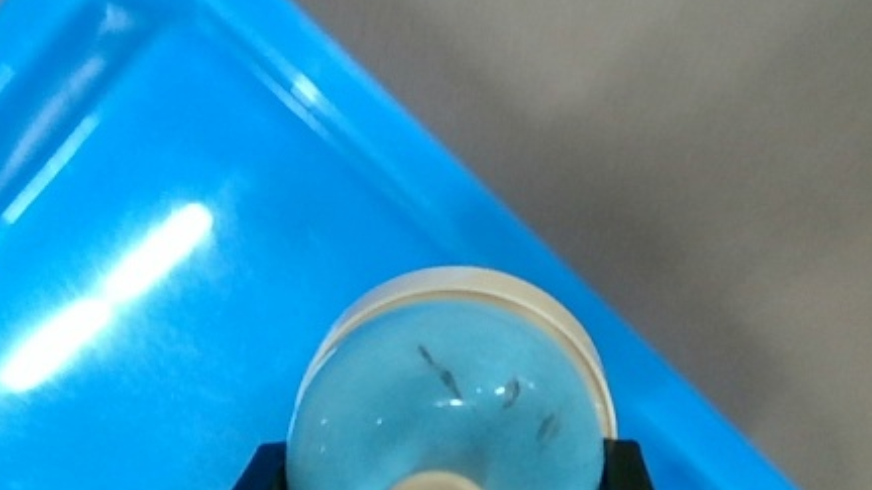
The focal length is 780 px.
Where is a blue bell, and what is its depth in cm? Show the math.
Location: (449, 466)
Edge pixels: (295, 403), (601, 485)
Span in pixels = √((601 - 295)² + (485 - 403)²) = 317 px
Physical span ≈ 5.6 cm
Distance = focal length × physical span / span in pixels = 780 × 5.6 / 317 = 13.8 cm
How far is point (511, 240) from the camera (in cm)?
18.9
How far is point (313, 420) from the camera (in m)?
0.135
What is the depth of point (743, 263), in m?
0.221
